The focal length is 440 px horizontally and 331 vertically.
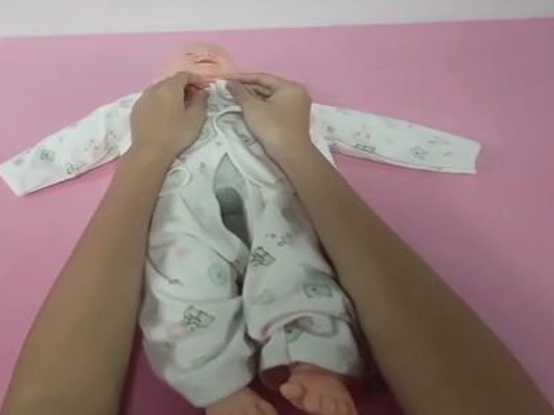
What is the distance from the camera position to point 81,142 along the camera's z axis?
0.441 meters

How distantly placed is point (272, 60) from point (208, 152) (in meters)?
0.436

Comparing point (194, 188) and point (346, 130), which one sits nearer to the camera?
point (194, 188)

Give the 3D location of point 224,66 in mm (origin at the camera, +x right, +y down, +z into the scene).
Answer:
(-51, -207, 480)

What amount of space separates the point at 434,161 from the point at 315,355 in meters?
0.305

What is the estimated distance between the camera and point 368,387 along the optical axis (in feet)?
1.079

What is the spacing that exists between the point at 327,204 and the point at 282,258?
66 millimetres

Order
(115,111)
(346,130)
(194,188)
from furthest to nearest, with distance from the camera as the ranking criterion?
(346,130) → (115,111) → (194,188)

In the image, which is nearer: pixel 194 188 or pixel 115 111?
pixel 194 188

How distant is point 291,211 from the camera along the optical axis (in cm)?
38.0

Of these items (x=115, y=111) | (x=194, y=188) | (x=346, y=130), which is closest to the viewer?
(x=194, y=188)

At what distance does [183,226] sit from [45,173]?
0.199 m

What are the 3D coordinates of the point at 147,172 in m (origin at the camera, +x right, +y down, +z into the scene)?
(-0.100, -0.033, 0.347)

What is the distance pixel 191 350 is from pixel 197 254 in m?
0.074

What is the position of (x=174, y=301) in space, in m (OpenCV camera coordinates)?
(-0.069, 0.082, 0.318)

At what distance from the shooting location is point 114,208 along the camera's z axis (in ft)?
1.078

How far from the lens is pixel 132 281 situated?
31.8 centimetres

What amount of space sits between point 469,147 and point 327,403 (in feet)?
1.215

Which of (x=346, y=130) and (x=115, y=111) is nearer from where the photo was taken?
(x=115, y=111)

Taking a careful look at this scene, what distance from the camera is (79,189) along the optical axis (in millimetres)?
445

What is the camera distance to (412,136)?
52.2cm

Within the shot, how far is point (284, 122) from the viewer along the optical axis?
0.381 m

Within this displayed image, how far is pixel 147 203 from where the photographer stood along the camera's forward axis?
349mm
